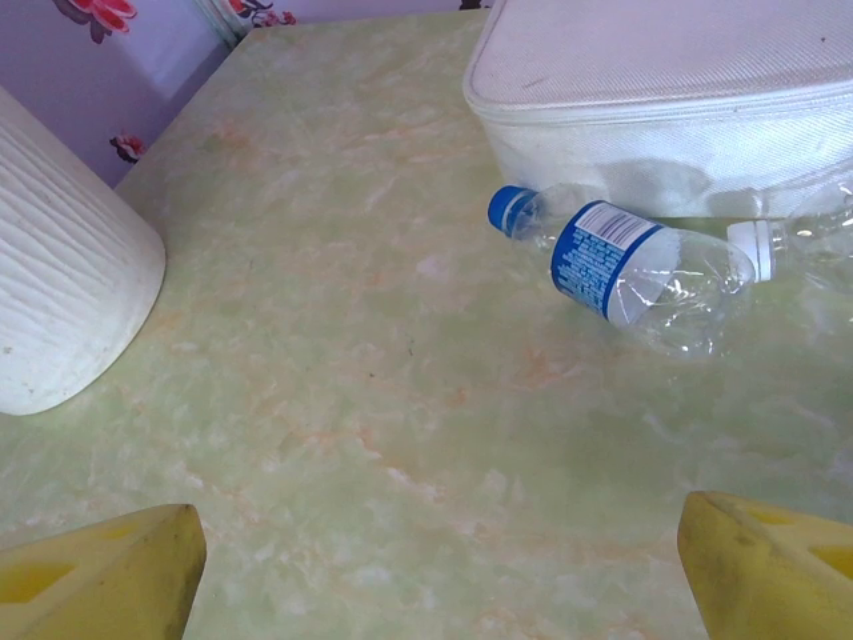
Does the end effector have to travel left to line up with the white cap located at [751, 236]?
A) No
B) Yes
A)

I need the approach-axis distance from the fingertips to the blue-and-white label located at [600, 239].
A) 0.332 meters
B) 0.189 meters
B)

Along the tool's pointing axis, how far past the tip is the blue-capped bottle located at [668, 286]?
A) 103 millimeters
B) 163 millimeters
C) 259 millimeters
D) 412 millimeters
B)

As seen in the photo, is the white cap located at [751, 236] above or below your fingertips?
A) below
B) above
B)

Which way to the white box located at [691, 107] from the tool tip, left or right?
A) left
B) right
B)

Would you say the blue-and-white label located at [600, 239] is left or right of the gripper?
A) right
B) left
A)

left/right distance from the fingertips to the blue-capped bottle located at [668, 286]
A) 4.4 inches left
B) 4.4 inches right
B)

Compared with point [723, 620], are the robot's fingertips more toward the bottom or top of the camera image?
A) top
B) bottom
A)

